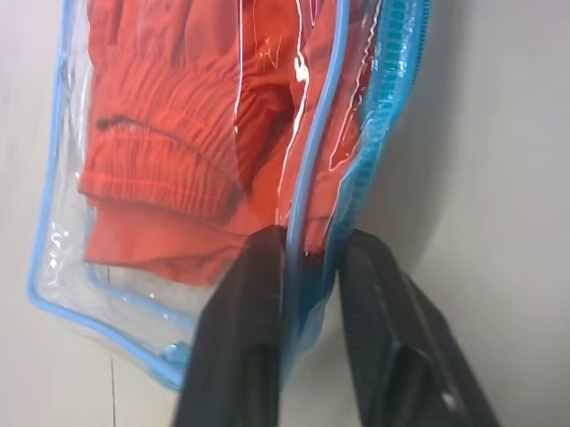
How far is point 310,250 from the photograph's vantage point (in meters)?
0.08

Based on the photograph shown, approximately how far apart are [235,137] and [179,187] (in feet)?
0.09

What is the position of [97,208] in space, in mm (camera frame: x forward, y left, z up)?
(142, 76, 2)

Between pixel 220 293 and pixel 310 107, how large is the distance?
53 mm

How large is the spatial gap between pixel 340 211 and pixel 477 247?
0.05 meters

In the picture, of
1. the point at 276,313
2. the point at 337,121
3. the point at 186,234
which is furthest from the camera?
the point at 186,234

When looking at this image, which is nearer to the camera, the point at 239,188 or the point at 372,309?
the point at 372,309

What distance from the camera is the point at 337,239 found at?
0.08m

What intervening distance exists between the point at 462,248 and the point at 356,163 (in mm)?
47

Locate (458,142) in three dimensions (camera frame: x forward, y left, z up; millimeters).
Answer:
(105, -52, 21)

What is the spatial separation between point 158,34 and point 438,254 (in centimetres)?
11.9

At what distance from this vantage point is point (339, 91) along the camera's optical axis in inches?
3.46

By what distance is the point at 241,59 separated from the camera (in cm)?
10.9

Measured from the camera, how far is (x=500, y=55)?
10.3 cm

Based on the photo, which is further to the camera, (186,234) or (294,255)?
(186,234)

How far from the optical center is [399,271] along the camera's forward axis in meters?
0.07

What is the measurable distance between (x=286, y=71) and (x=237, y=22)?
2.4 cm

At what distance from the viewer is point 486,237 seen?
0.10 metres

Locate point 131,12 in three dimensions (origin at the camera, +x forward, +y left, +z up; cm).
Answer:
(13.0, 5.7, 7.5)

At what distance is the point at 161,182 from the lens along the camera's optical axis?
0.399 ft

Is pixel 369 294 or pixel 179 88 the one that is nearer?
pixel 369 294

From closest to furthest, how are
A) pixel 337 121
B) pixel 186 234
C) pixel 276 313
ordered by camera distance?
pixel 276 313, pixel 337 121, pixel 186 234

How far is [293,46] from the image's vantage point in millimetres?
102
